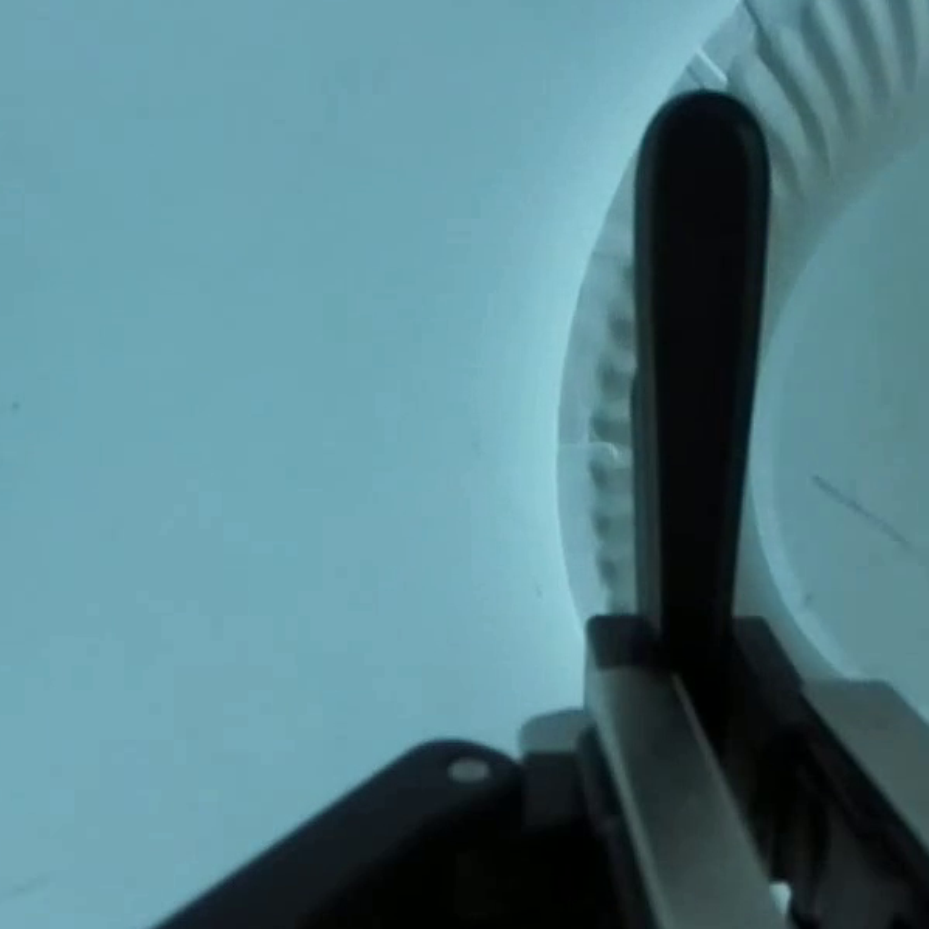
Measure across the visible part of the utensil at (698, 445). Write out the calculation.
Physical size ≈ 7.3 cm
Edges: (695, 692), (703, 90)
Size in the image = √((703 − 695)² + (692 − 90)²) = 602 px
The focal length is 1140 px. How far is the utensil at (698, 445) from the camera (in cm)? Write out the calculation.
Distance from the camera = focal length × physical size / size in the image = 1140 × 7.3 / 602 = 13.8 cm
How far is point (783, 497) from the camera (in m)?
0.24
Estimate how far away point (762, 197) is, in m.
0.13
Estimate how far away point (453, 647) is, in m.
0.23
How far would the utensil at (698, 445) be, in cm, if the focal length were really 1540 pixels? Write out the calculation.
Distance from the camera = focal length × physical size / size in the image = 1540 × 7.3 / 602 = 18.7 cm
